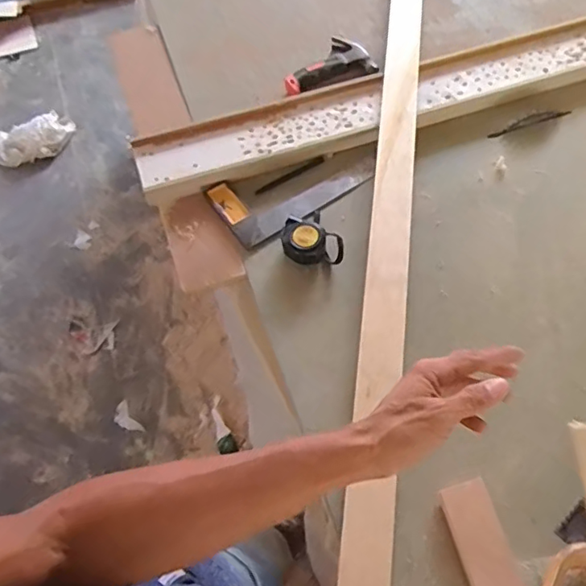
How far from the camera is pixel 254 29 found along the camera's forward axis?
38.42 inches

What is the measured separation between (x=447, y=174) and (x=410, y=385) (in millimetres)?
482

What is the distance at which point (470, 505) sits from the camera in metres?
0.602

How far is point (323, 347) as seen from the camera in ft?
2.380

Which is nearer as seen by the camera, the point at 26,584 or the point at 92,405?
the point at 26,584

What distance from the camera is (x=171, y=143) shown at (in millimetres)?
865

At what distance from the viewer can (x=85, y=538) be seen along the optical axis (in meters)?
0.402

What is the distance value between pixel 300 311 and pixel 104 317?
3.336 feet

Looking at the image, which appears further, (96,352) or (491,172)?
(96,352)

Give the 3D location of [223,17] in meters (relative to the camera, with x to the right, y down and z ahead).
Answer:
(-0.118, -0.474, 0.967)

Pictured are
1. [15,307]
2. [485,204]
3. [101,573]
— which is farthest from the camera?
[15,307]

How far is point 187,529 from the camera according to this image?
1.355 ft

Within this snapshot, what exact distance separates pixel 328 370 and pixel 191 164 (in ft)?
1.253

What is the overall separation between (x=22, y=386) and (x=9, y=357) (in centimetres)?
9.0

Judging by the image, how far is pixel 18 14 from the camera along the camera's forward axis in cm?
213.1

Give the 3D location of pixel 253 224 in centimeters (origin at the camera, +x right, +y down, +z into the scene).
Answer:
(-5.6, -10.0, 81.3)

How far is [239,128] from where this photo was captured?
2.887 feet

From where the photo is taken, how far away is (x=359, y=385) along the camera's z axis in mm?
673

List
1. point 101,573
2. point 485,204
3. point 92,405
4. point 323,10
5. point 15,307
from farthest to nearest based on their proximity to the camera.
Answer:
1. point 15,307
2. point 92,405
3. point 323,10
4. point 485,204
5. point 101,573

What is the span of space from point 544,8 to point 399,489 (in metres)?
0.890

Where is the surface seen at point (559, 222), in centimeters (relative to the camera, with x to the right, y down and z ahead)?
(39.0, -10.3, 77.3)

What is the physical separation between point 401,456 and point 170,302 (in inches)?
50.97

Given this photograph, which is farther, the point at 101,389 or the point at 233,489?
the point at 101,389
